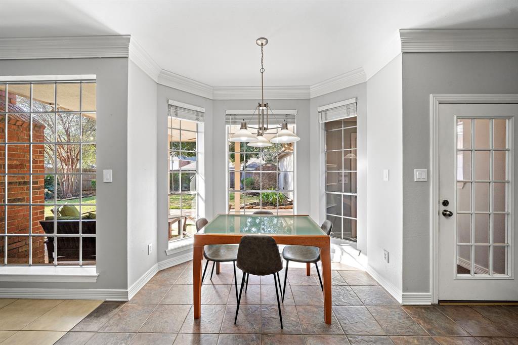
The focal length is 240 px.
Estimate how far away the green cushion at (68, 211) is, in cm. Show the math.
Edge pixels: (57, 210), (79, 211)
Physical size ~ 28.5 cm
Size in the image = sqrt((79 - 57)**2 + (211 - 210)**2) = 22 px
Depth = focal length * physical size / size in the image = 240 * 28.5 / 22 = 310.9 cm
